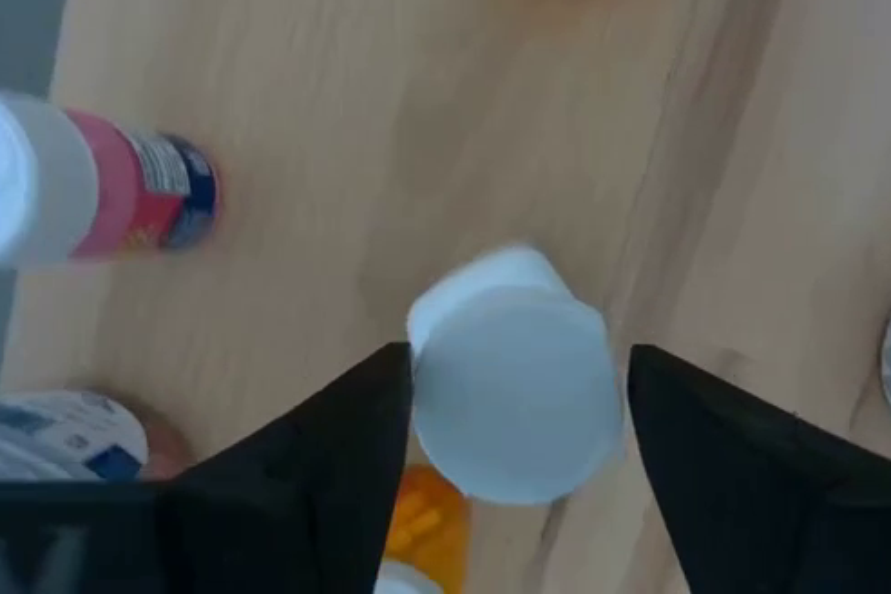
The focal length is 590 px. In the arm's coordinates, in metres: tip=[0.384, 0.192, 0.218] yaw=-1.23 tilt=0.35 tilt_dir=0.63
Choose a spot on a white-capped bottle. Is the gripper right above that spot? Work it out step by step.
White-capped bottle: pixel (515, 393)
Going straight down, the gripper lands at: (530, 375)
Offset right in the image ≈ -0.003 m
Offset up in the image ≈ -0.002 m
Image right, in the arm's axes = (cos(yaw), sin(yaw)) = (cos(-1.23), sin(-1.23)) = (0.334, -0.942)
Image up, in the arm's axes = (-sin(yaw), cos(yaw)) = (0.942, 0.334)
Move = offset right * image right + offset up * image up = -0.003 * (0.334, -0.942) + (-0.002) * (0.942, 0.334) = (-0.003, 0.002) m
Goal = tip + move = (0.384, 0.192) + (-0.003, 0.002) = (0.381, 0.194) m
Distance to move = sqrt((-0.003)^2 + 0.002^2) = 0.004 m
Lined up (within 0.02 m)? 0.004 < 0.02, so yes
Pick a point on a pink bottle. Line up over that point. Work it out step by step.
Pink bottle: pixel (75, 187)
Going straight down, the gripper lands at: (530, 375)
Offset right in the image ≈ -0.097 m
Offset up in the image ≈ 0.038 m
Image right, in the arm's axes = (cos(yaw), sin(yaw)) = (cos(-1.23), sin(-1.23)) = (0.334, -0.942)
Image up, in the arm's axes = (-sin(yaw), cos(yaw)) = (0.942, 0.334)
Move = offset right * image right + offset up * image up = -0.097 * (0.334, -0.942) + 0.038 * (0.942, 0.334) = (0.003, 0.104) m
Goal = tip + move = (0.384, 0.192) + (0.003, 0.104) = (0.387, 0.296) m
Distance to move = sqrt(0.003^2 + 0.104^2) = 0.104 m
Lined up before the move (within 0.02 m)? 0.104 >= 0.02, so no
